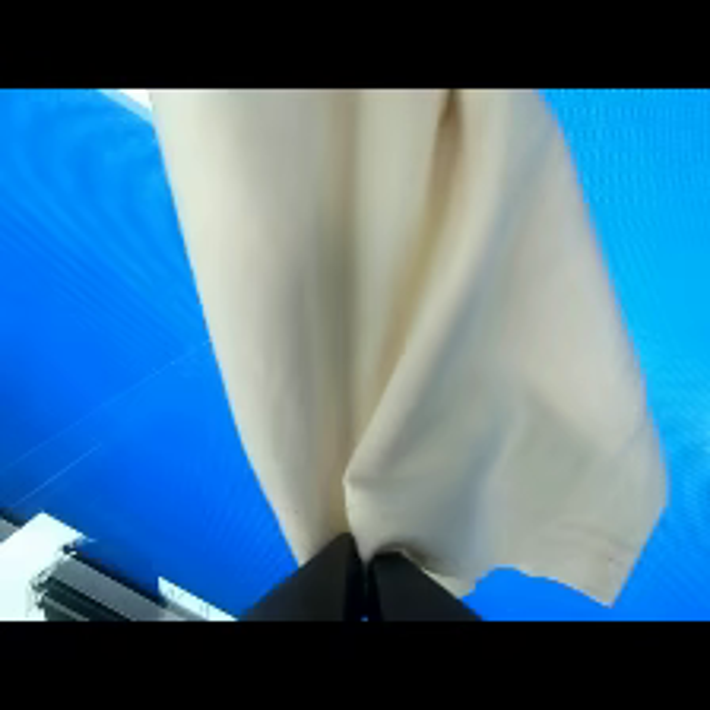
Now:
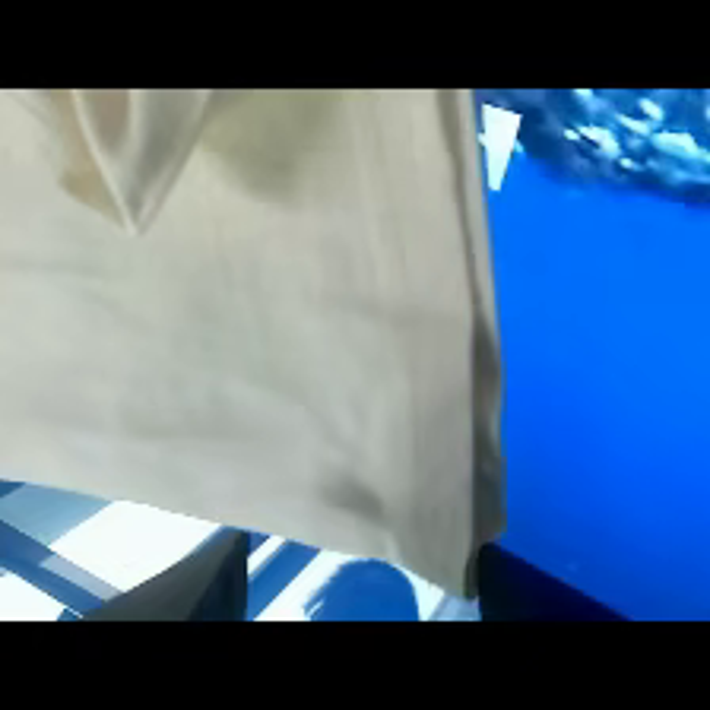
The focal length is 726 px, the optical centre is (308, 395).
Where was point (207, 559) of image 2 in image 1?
on the gripper
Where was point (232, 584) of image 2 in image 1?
on the gripper
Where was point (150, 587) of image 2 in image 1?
on the gripper
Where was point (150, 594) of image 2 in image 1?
on the gripper
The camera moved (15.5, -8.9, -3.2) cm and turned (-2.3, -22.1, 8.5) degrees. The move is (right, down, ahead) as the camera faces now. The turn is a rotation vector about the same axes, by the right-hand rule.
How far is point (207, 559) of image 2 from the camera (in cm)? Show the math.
Same point in image 1: it moves with the camera, so can't triangulate
Depth ≈ 14.4 cm
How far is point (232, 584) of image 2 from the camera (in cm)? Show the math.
Same point in image 1: it moves with the camera, so can't triangulate
Depth ≈ 14.9 cm
